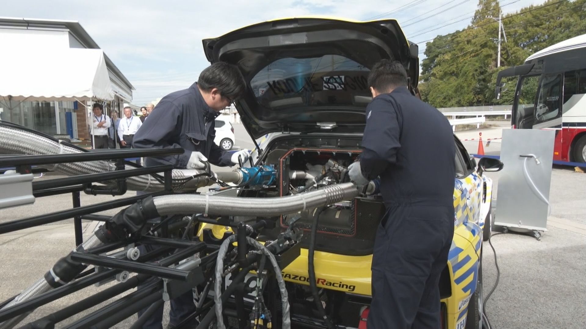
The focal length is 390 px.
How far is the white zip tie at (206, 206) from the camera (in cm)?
172.8
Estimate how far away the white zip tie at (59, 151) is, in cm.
160.7
